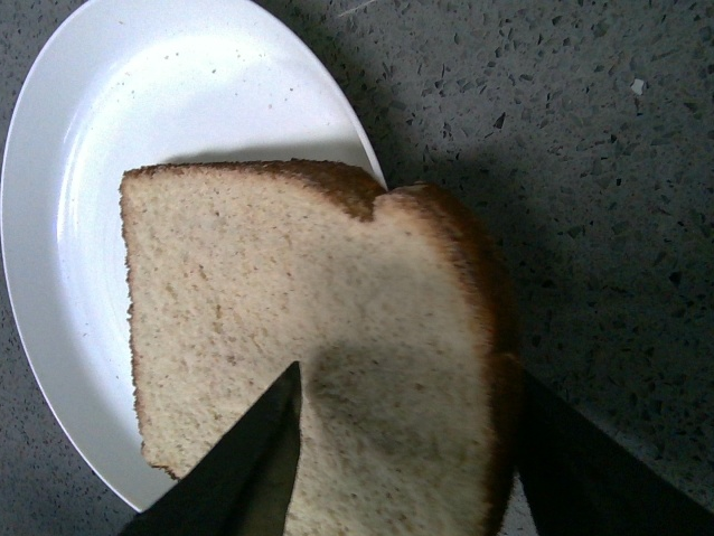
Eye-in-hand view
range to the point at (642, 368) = 3.9 inches
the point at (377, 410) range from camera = 3.7 inches
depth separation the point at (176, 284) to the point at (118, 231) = 1.5 inches
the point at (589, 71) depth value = 3.8 inches
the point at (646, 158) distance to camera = 3.7 inches
